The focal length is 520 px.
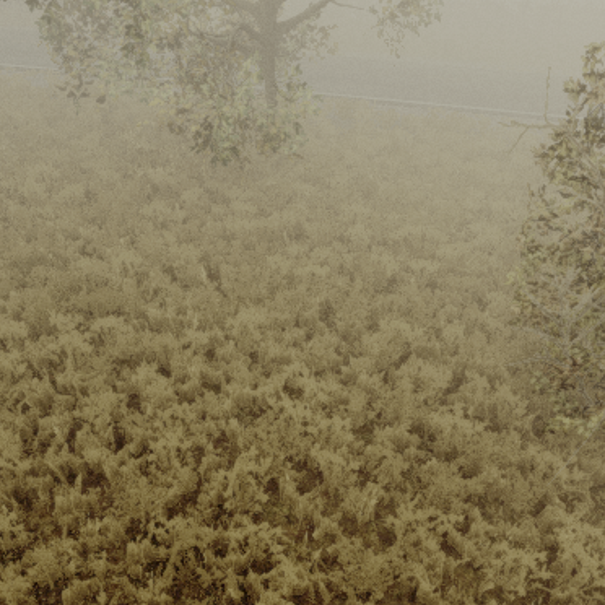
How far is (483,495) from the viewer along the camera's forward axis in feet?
19.4

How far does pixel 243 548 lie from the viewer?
510 centimetres

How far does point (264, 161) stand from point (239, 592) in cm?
1067

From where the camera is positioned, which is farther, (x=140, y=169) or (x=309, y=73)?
(x=309, y=73)

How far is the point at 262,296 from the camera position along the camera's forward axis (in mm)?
8663

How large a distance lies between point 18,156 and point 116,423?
30.1ft

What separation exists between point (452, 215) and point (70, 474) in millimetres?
9016

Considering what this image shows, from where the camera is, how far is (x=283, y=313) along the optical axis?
8162 millimetres

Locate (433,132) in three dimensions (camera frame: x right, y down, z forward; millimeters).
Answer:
(3736, -4777, 16014)

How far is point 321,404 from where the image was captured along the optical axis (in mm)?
6768

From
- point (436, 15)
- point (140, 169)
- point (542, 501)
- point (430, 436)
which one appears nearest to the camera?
point (542, 501)

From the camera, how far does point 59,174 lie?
1177cm

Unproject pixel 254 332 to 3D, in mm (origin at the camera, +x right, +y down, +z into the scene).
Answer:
(-699, 462, 7442)

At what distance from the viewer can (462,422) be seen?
603cm

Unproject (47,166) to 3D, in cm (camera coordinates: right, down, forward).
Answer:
(-561, -291, 1172)

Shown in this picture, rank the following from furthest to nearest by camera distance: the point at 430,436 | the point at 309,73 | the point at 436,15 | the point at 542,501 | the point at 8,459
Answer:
the point at 309,73, the point at 436,15, the point at 430,436, the point at 542,501, the point at 8,459

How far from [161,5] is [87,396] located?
6599mm

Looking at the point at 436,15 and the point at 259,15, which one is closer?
the point at 259,15

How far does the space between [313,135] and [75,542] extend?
531 inches

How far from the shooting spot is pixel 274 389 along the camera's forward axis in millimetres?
6760

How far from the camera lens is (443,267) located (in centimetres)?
965

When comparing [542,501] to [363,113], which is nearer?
[542,501]

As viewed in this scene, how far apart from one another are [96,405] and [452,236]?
802 cm
